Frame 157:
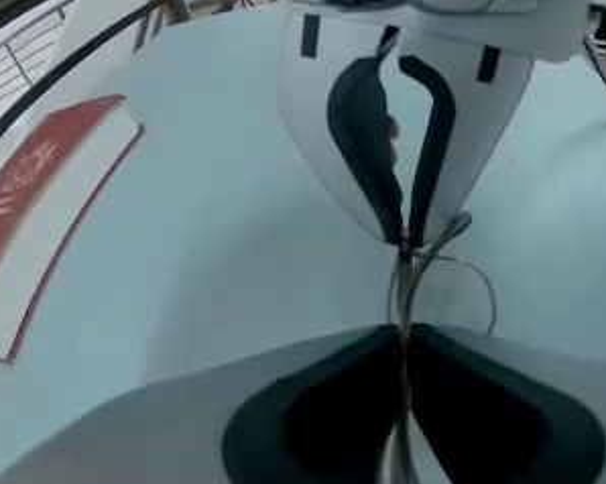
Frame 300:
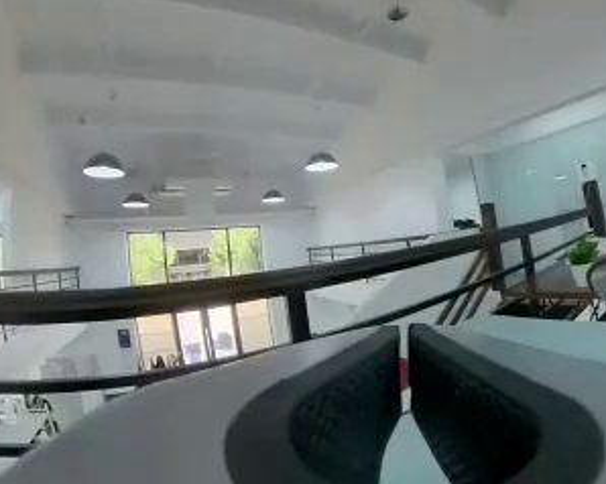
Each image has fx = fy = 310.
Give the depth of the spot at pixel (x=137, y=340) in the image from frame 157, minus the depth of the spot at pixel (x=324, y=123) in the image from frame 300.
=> -569.1 cm
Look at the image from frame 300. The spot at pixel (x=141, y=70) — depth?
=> roughly 385.2 cm
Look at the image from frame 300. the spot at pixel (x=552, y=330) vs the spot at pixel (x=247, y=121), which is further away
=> the spot at pixel (x=247, y=121)
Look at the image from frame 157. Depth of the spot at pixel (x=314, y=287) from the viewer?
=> roughly 18.2 cm
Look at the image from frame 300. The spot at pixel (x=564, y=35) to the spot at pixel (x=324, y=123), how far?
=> roughly 454.1 cm
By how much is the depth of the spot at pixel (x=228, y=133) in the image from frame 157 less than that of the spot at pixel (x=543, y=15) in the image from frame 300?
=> 192.6 cm
